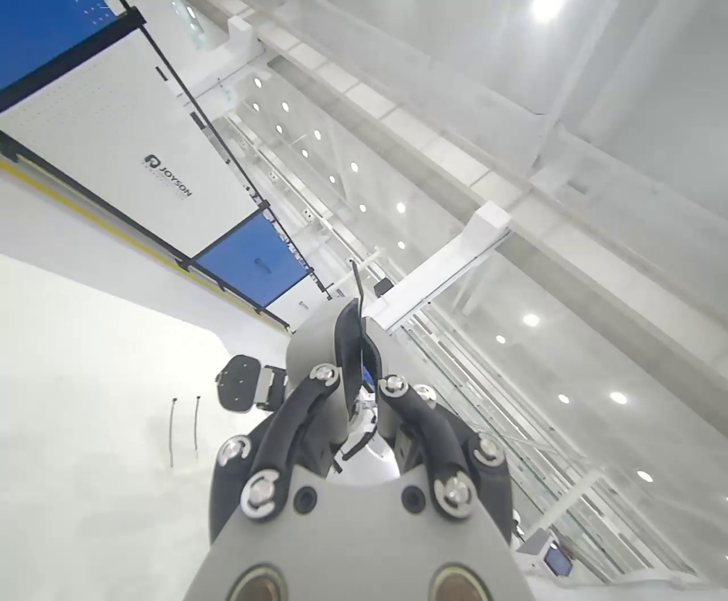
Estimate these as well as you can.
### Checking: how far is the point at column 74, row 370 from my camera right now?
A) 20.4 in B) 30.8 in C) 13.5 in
C)

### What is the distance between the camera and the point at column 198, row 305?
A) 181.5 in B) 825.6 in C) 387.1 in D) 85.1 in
D)

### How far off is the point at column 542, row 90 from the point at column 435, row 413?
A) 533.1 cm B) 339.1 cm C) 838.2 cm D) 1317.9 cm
B)

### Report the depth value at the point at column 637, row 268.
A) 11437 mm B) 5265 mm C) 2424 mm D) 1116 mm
C)

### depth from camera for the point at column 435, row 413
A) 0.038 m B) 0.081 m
B)

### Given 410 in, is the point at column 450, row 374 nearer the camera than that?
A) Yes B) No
A)

